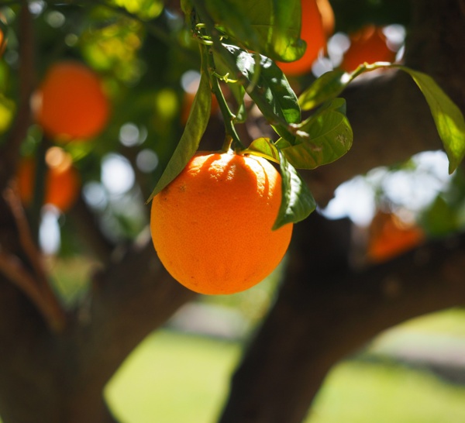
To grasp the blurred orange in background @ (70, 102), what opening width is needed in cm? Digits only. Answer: 7.8
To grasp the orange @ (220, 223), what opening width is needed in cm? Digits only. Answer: 7.1
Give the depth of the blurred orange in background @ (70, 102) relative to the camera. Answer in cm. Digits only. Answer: 96.4
